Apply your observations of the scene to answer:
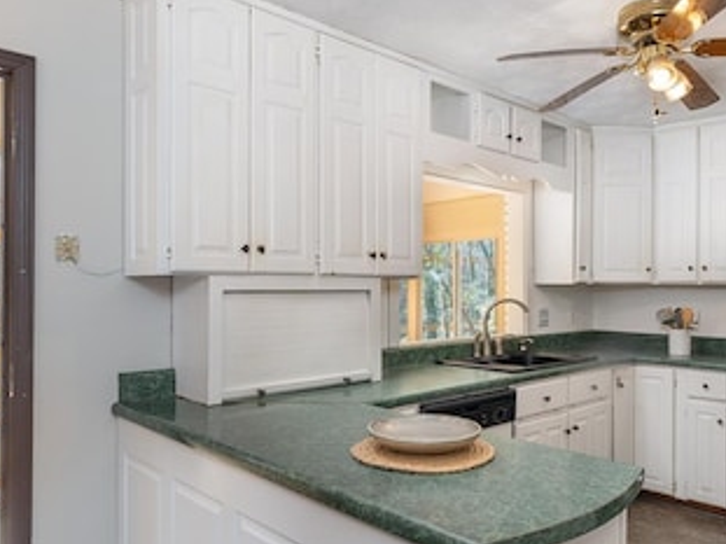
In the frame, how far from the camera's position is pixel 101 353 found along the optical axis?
7.82 ft

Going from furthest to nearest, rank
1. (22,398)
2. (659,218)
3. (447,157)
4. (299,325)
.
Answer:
(659,218)
(447,157)
(299,325)
(22,398)

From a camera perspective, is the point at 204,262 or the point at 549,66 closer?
the point at 204,262

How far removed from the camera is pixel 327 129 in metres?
2.69

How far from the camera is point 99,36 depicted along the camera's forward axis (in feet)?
8.01

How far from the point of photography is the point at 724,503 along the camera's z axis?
10.9 ft

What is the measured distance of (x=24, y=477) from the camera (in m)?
2.20

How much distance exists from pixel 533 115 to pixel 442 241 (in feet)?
3.36

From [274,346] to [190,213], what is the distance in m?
0.65

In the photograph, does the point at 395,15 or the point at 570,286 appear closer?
the point at 395,15

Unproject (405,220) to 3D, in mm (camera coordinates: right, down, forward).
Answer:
(222, -239, 2941)

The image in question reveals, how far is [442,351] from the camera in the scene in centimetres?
359

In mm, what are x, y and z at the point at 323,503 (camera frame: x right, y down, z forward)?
(-79, 514, 1343)

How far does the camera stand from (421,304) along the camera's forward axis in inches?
145

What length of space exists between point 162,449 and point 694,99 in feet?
8.11

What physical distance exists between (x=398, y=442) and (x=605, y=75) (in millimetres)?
1619

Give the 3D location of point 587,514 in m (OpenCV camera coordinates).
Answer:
(0.44, 0.47, 1.12)

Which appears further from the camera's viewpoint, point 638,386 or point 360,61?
point 638,386

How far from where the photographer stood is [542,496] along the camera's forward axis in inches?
47.9

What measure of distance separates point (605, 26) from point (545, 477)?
6.56 ft

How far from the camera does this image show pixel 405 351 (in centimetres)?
335

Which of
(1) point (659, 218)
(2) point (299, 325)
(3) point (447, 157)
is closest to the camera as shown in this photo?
(2) point (299, 325)

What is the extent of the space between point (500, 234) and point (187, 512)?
289 centimetres
